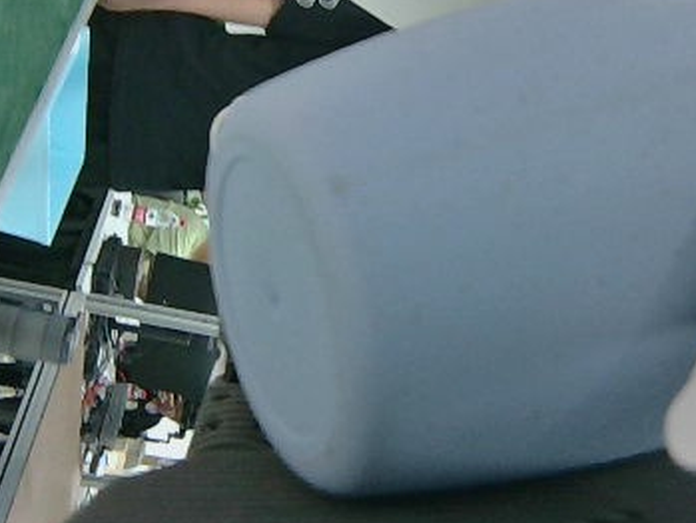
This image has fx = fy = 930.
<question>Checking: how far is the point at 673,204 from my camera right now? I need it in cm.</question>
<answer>Approximately 10.1 cm.</answer>
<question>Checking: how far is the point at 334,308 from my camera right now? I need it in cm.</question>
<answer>Approximately 10.2 cm.</answer>
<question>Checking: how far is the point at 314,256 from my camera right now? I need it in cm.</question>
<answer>Approximately 10.5 cm.</answer>
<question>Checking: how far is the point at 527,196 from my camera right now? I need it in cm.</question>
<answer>Approximately 10.0 cm.</answer>
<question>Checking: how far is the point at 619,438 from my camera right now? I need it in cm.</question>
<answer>Approximately 10.8 cm.</answer>
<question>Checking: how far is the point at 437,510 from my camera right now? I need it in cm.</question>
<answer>Approximately 10.1 cm.</answer>
